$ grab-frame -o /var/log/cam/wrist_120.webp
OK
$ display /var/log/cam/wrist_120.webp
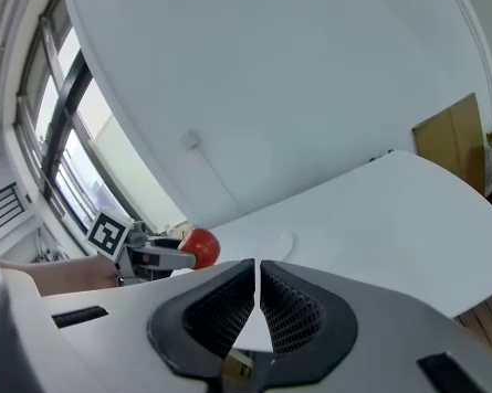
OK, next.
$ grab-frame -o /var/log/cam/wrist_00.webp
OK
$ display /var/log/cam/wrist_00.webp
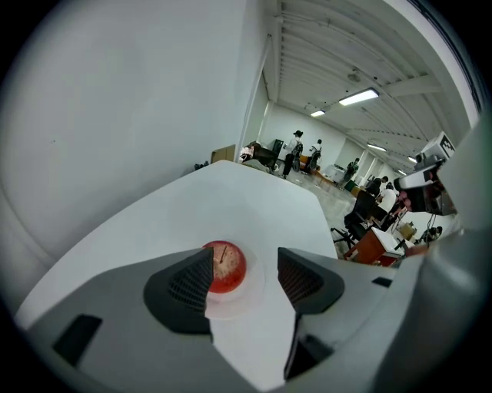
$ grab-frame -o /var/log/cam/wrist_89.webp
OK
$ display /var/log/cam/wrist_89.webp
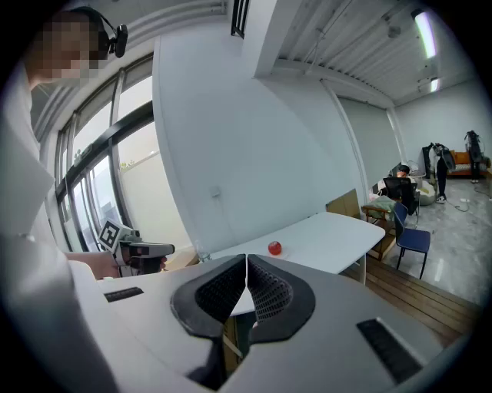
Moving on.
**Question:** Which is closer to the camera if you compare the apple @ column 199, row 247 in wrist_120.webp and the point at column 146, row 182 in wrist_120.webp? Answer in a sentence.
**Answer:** The apple @ column 199, row 247 in wrist_120.webp is in front.

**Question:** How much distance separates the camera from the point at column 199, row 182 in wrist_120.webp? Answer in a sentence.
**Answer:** I'd say 37.8 in.

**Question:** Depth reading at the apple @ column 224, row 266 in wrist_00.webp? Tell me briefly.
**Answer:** About 5.5 in from the camera.

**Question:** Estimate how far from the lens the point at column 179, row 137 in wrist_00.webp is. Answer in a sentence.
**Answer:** I'd say 19.7 in.

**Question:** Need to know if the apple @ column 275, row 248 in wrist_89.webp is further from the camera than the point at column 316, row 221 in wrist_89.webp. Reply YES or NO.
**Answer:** NO

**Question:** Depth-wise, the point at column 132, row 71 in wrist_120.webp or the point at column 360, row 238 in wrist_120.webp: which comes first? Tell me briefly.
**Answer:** Going with the point at column 360, row 238 in wrist_120.webp.

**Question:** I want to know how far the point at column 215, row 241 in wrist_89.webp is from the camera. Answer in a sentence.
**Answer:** It's roughly 38.7 in from the lens.

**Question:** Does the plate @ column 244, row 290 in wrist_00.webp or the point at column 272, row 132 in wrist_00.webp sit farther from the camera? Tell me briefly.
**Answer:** The point at column 272, row 132 in wrist_00.webp.

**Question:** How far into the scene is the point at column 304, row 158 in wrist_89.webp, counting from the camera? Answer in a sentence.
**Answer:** Its depth is about 43.9 in.

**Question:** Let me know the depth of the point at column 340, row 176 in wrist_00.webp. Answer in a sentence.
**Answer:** It's roughly 185.2 in from the lens.

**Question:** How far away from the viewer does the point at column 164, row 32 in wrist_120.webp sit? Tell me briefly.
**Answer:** Close to 23.2 in.

